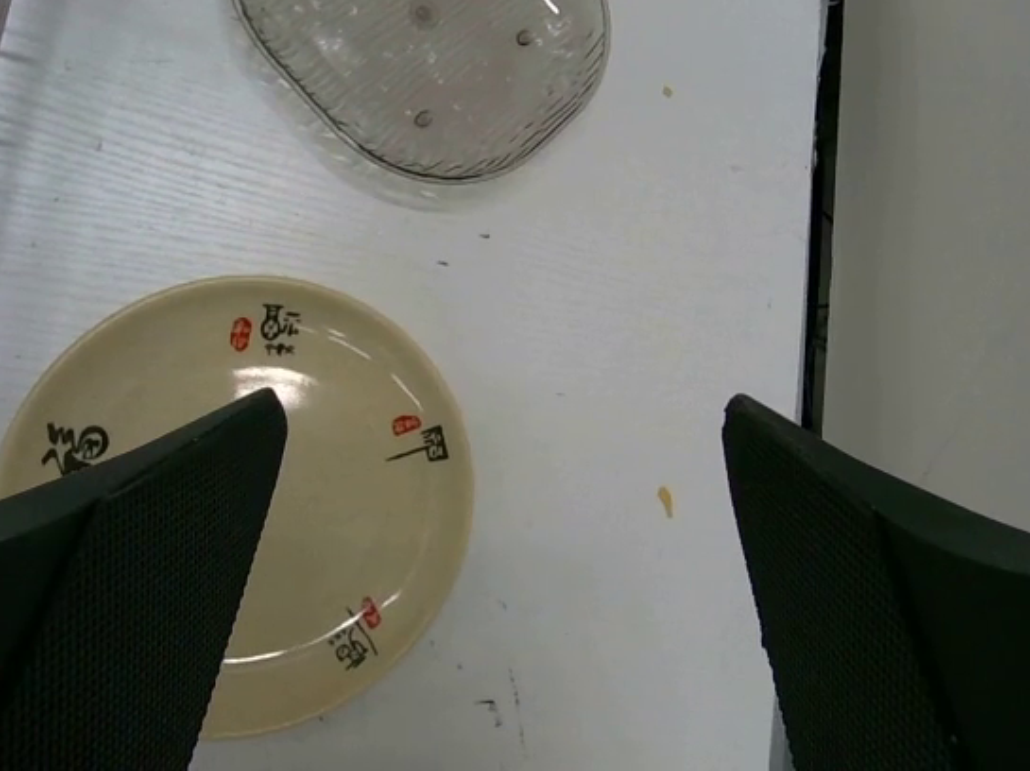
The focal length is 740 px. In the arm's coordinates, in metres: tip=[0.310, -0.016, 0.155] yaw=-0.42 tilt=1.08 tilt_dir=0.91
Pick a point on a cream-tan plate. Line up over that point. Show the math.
Cream-tan plate: pixel (367, 530)
Spot straight below the gripper: (362, 419)
Error right in the image ≈ 0.003 m
Error up in the image ≈ -0.041 m
Image right, in the arm's axes = (cos(yaw), sin(yaw)) = (cos(-0.42), sin(-0.42)) = (0.913, -0.408)
Image up, in the arm's axes = (-sin(yaw), cos(yaw)) = (0.408, 0.913)
Move = error right * image right + error up * image up = 0.003 * (0.913, -0.408) + (-0.041) * (0.408, 0.913) = (-0.014, -0.039) m
Target = tip + move = (0.310, -0.016) + (-0.014, -0.039) = (0.296, -0.055) m
Length of the move = sqrt((-0.014)^2 + (-0.039)^2) = 0.041 m
Lined up before moving (within 0.02 m)? 0.041 >= 0.02, so no
